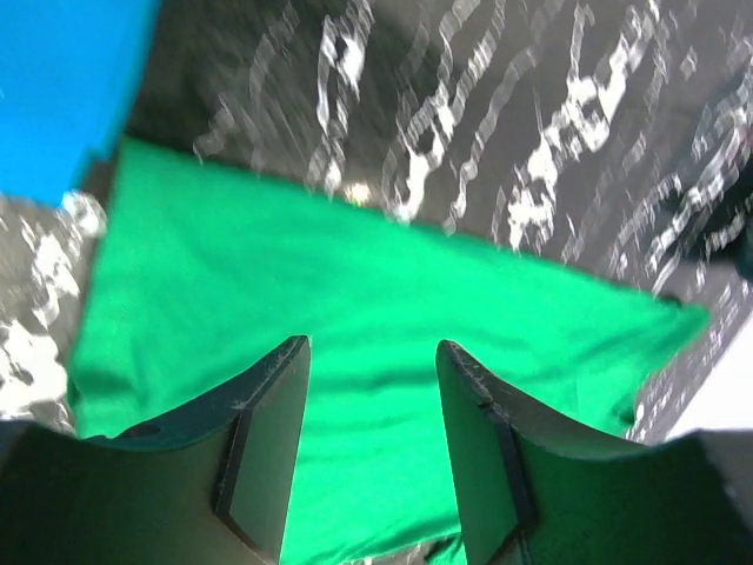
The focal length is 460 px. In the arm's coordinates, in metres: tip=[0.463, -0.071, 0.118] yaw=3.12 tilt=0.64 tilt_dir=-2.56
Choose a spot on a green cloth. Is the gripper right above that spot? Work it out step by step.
Green cloth: pixel (224, 261)
Going straight down, the gripper lands at: (265, 237)
Gap right in the picture ≈ -0.022 m
Gap up in the picture ≈ -0.007 m
Picture right, in the arm's axes = (cos(yaw), sin(yaw)) = (cos(3.12), sin(3.12)) = (-1.000, 0.022)
Picture up, in the arm's axes = (-sin(yaw), cos(yaw)) = (-0.022, -1.000)
Move = gap right · picture right + gap up · picture up = -0.022 · (-1.000, 0.022) + (-0.007) · (-0.022, -1.000) = (0.022, 0.007) m
New position = tip + move = (0.463, -0.071) + (0.022, 0.007) = (0.485, -0.064) m
Length of the move = √(0.022² + 0.007²) = 0.023 m
Lined up (within 0.02 m)? 0.023 ≥ 0.02, so no
